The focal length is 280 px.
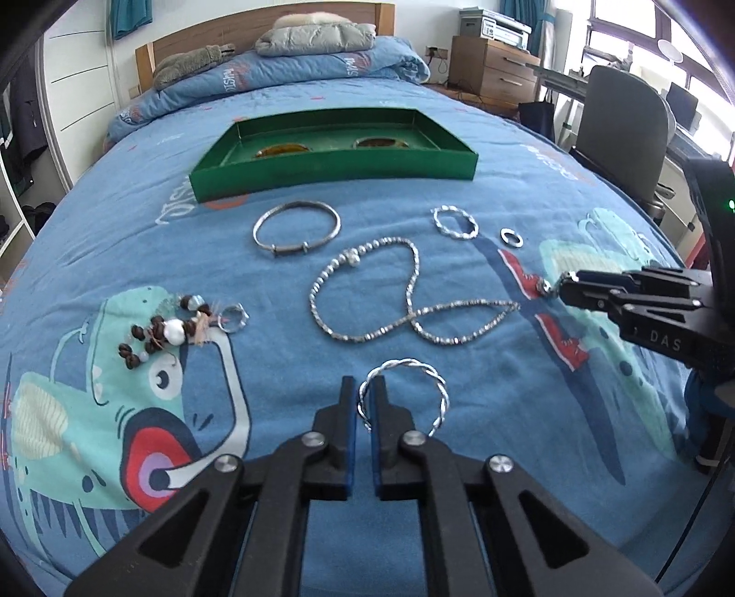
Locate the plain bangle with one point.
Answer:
(296, 228)

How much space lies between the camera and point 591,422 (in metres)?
0.12

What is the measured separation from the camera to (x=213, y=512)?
0.142 ft

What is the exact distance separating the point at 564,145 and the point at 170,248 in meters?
2.17

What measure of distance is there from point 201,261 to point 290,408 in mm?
139

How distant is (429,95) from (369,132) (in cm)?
68.1

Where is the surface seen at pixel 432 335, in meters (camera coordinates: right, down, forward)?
(0.040, 0.015, 0.161)

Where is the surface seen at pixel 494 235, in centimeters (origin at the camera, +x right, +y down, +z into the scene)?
(11.3, -6.4, 21.8)

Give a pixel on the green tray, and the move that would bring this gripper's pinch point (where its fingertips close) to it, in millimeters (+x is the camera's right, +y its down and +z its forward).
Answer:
[336,172], offset (-27, -167, 119)

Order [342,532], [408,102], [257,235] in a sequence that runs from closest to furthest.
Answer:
[342,532]
[257,235]
[408,102]

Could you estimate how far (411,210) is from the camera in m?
0.23

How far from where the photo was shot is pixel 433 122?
32.9cm

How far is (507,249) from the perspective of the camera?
0.21 meters

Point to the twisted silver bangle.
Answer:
[404, 395]

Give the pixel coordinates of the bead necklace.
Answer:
(368, 294)

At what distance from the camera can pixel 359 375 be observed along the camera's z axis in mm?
149

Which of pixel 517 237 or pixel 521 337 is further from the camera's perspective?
pixel 517 237

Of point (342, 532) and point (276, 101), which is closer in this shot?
point (342, 532)

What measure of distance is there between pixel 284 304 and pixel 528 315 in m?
0.16

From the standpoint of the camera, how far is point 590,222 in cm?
25.7

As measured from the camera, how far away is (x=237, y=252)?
0.20 m

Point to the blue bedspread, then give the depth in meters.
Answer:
(483, 413), 0.134 meters
